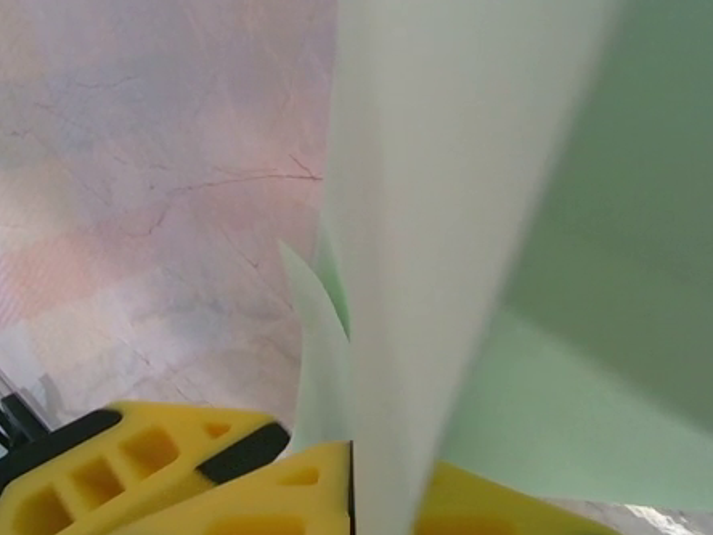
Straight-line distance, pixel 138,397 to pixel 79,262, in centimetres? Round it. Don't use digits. Six centimetres
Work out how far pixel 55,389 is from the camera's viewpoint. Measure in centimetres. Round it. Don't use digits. Thirty-nine centimetres
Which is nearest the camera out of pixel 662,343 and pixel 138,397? Pixel 662,343
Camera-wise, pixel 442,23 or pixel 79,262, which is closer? Pixel 442,23
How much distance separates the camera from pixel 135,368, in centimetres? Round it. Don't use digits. Twenty-six centimetres
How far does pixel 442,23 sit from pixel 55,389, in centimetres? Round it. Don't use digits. Thirty-seven centimetres
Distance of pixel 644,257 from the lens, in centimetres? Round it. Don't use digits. Eight centimetres
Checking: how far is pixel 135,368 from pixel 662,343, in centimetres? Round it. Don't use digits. Twenty-two centimetres
